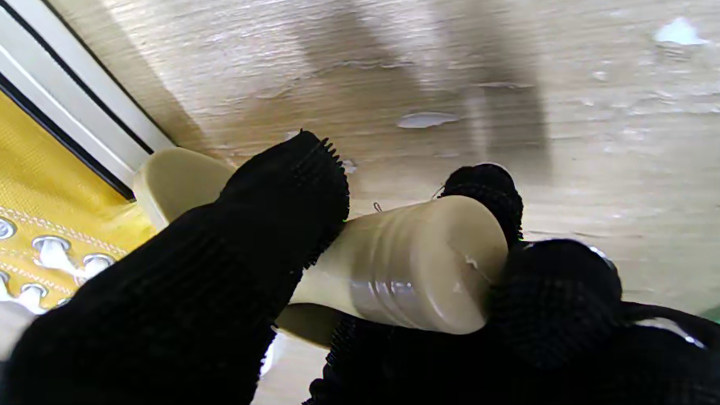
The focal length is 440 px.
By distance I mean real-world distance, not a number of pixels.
As the crow flies, the spot at (586,330) to the spot at (351,156) is 0.113m.
In this image, the depth of the spot at (3,76) is roughly 0.142m.
The spot at (675,348) is at a depth of 0.064m.
The difference in camera distance, the spot at (351,156) minus the spot at (504,125), is 0.033m.
Looking through the camera, the spot at (259,2) is about 0.132m away.
The distance from the camera to the spot at (222,256) is 0.066m.
The distance from the camera to the spot at (586,330) is 0.068m.
The Euclidean distance from the spot at (3,76) to the spot at (222,256) measures 0.125m.
